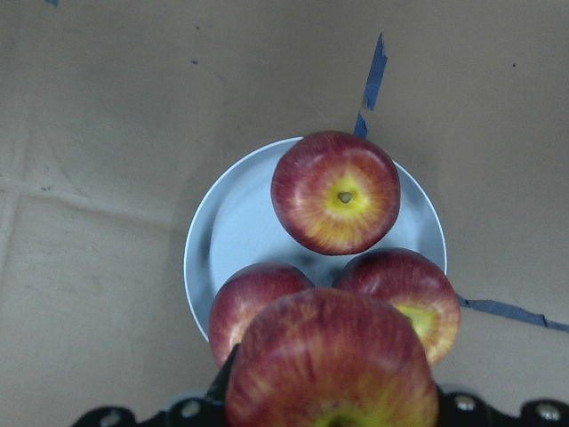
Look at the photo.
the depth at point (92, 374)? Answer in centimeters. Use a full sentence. The depth of point (92, 374) is 31.0 cm.
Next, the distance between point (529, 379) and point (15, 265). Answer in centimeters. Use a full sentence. Point (529, 379) and point (15, 265) are 39.5 cm apart.
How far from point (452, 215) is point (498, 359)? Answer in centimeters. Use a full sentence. The 3D distance between point (498, 359) and point (452, 215) comes to 11.7 cm.
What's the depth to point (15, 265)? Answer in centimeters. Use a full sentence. Point (15, 265) is at a depth of 30.1 cm.
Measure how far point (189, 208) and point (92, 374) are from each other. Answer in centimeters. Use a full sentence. The Euclidean distance from point (189, 208) to point (92, 374) measures 14.7 cm.
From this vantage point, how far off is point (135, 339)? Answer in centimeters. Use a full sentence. Point (135, 339) has a depth from the camera of 30.8 cm.
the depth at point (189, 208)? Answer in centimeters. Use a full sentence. Point (189, 208) lies at roughly 29.8 cm from the camera.
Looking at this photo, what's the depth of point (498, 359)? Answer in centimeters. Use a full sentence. Seen from the camera, point (498, 359) lies at a depth of 31.3 cm.
